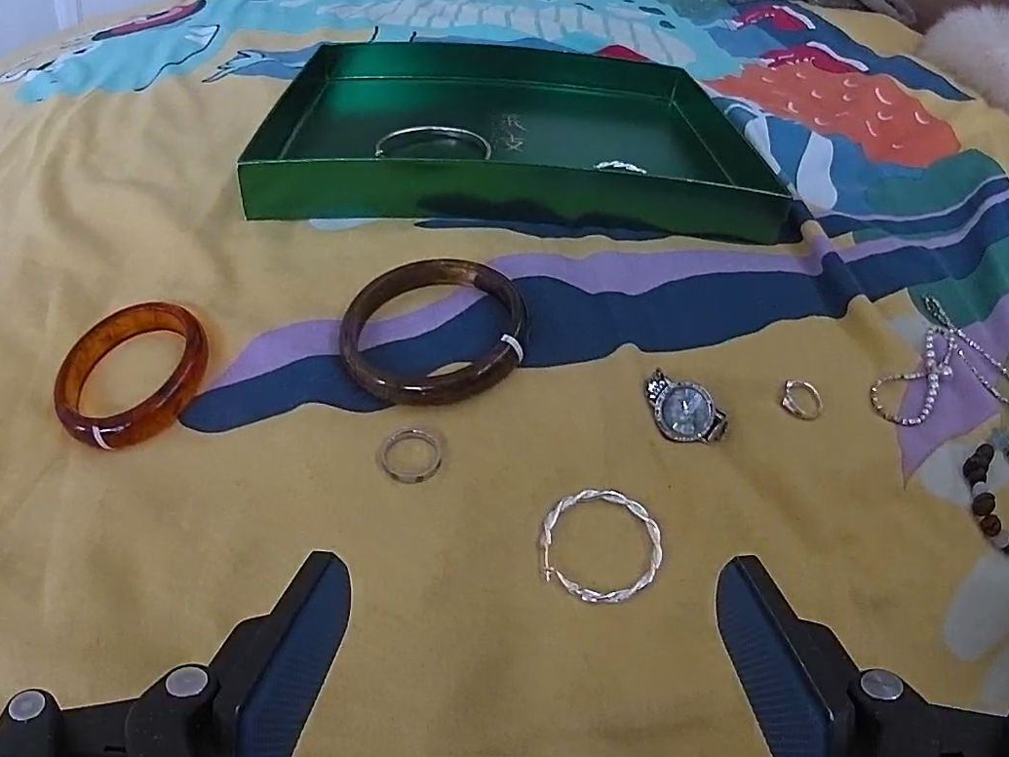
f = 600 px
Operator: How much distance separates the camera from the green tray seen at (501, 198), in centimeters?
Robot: 29.4 centimeters from the camera.
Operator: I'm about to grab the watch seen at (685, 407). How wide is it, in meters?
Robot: Maybe 0.034 meters.
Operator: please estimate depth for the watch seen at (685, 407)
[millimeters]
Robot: Estimated at 234 millimeters.
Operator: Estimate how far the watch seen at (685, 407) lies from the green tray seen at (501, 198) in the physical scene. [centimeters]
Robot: About 14.3 centimeters apart.
